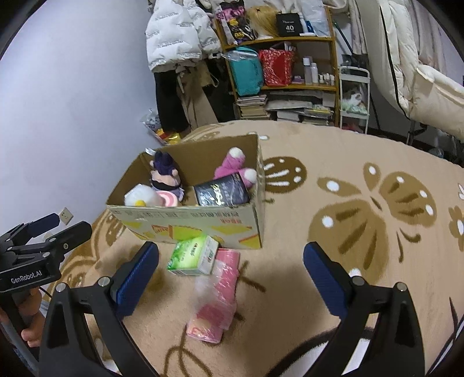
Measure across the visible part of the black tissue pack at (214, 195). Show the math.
Physical size ≈ 6.3 cm
Opposite edges: (197, 201), (245, 186)
Size in pixels = √((245 − 197)² + (201 − 186)²) = 50 px
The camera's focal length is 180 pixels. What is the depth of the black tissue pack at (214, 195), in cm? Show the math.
Depth = focal length × physical size ÷ size in pixels = 180 × 6.3 ÷ 50 = 22.7 cm
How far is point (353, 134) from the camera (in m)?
0.42
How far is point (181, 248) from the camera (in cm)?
24.7
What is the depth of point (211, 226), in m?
0.22
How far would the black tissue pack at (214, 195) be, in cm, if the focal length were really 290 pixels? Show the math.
Depth = focal length × physical size ÷ size in pixels = 290 × 6.3 ÷ 50 = 36.5 cm
